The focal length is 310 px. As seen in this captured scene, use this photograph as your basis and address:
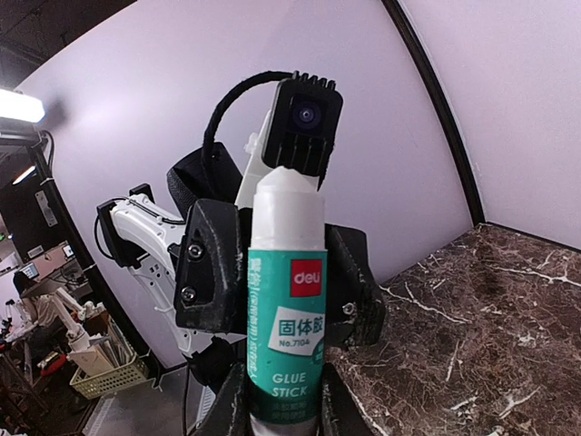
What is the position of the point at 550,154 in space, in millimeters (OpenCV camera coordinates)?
(532, -126, 448)

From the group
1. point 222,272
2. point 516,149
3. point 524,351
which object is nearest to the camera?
point 222,272

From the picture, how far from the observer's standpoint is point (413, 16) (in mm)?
640

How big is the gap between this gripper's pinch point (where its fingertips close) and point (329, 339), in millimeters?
26

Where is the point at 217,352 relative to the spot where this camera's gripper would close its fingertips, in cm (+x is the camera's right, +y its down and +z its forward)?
(-11.7, 19.2, 42.8)

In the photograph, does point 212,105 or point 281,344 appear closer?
point 281,344

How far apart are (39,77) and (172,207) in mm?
538

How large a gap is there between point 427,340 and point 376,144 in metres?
0.469

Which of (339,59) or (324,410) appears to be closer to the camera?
(324,410)

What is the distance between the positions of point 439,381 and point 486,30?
653mm

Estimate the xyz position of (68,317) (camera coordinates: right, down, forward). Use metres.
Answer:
(-0.932, 0.431, 1.093)

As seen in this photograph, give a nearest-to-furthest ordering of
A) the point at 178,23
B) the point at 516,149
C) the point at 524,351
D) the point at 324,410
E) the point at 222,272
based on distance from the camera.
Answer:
the point at 324,410 < the point at 222,272 < the point at 524,351 < the point at 516,149 < the point at 178,23

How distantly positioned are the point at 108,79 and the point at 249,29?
36.5 centimetres

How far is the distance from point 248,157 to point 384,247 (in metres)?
0.408

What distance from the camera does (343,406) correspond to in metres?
0.067

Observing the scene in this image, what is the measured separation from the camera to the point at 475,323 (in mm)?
449

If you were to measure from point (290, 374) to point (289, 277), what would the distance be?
0.091ft

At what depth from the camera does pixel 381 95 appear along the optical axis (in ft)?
2.343

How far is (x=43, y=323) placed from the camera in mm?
2495

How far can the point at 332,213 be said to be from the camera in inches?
29.27

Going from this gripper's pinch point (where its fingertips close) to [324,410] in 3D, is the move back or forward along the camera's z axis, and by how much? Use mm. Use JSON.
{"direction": "back", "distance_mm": 24}

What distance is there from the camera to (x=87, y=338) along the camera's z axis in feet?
3.718

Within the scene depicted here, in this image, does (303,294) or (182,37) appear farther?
(182,37)

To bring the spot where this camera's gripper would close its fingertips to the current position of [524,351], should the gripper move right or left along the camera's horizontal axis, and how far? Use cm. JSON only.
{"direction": "right", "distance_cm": 35.9}

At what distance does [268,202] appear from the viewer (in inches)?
3.46

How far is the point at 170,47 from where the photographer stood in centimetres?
63.7

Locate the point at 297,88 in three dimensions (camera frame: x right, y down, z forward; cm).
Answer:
(0.8, -6.7, 15.0)
